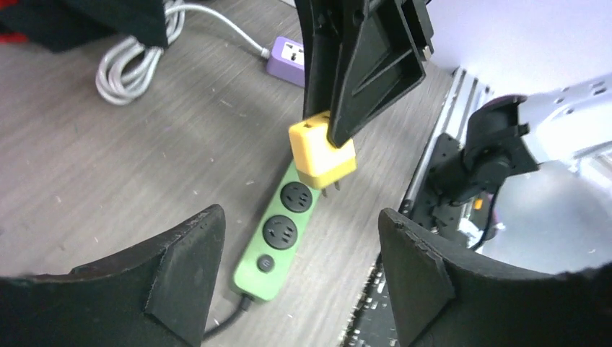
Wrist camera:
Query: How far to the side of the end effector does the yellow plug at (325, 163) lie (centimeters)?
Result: Maybe 1.6 cm to the right.
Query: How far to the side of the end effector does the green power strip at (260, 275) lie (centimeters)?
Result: Maybe 4.0 cm to the left.
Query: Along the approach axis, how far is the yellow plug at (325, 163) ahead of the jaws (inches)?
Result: Approximately 2.5 in.
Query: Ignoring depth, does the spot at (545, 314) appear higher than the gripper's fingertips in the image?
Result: No.
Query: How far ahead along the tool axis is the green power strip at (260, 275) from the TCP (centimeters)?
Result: Close to 3.4 cm.
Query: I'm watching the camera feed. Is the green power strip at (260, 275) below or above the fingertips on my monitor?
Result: In the picture, the green power strip at (260, 275) is below the fingertips.
